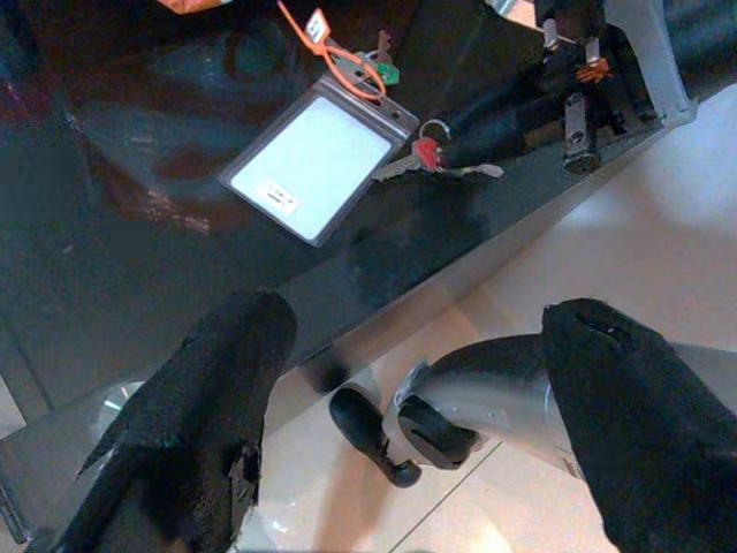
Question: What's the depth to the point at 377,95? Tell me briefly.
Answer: Approximately 26.9 centimeters.

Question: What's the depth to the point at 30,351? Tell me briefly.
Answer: Approximately 20.5 centimeters.

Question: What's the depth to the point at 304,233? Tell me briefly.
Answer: Approximately 24.1 centimeters.

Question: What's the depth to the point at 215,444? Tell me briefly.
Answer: Approximately 6.5 centimeters.

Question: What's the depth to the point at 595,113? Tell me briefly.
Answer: Approximately 19.1 centimeters.

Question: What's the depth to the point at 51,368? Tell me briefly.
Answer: Approximately 20.5 centimeters.

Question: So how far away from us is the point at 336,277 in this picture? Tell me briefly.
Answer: 25.2 centimeters, roughly.

